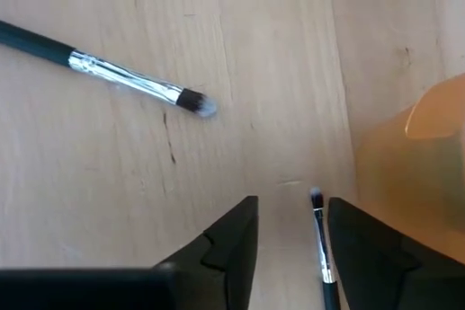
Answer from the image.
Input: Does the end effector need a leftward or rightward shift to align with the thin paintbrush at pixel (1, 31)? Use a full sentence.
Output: Compared with the jaws, the thin paintbrush at pixel (1, 31) is off to the left.
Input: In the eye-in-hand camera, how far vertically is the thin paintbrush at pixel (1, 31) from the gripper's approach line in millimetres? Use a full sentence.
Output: In the eye-in-hand camera, the up/down gap between the gripper's aim and the thin paintbrush at pixel (1, 31) is 61 millimetres up.
